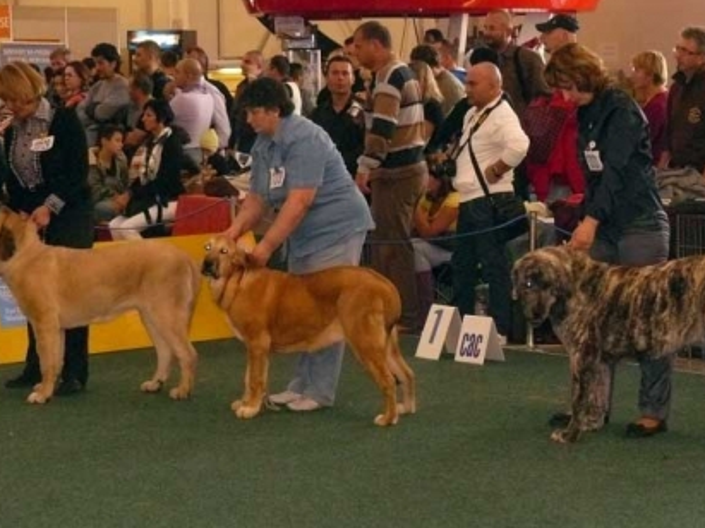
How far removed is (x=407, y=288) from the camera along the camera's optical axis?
9377mm

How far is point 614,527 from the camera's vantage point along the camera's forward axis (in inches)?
202

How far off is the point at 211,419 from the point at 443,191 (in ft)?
9.99

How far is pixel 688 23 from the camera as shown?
1432 cm

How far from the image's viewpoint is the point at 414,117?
8.91m

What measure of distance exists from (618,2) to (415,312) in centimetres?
657

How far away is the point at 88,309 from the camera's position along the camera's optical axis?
7425mm

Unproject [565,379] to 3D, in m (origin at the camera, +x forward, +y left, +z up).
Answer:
(7.83, -1.04, -0.57)

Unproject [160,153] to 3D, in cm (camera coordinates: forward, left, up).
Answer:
(1060, 127, 73)

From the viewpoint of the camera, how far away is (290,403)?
23.5ft

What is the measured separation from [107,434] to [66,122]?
1595 millimetres

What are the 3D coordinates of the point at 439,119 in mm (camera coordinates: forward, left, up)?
(9843, -537, 890)

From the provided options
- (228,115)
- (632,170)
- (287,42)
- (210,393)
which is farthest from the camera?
(228,115)

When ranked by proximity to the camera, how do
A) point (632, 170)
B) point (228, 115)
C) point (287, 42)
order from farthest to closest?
point (228, 115), point (287, 42), point (632, 170)

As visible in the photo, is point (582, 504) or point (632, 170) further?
point (632, 170)

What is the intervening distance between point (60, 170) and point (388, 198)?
229 centimetres

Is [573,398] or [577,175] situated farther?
[577,175]

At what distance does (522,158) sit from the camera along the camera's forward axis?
338 inches

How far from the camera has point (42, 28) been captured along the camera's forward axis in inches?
808

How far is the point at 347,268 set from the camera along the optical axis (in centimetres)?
685

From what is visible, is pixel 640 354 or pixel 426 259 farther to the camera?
pixel 426 259

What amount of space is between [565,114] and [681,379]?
1949 millimetres

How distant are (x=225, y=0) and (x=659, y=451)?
19.0m
